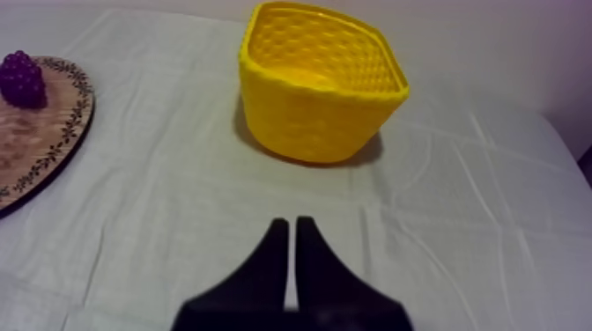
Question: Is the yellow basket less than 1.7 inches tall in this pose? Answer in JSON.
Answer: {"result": false}

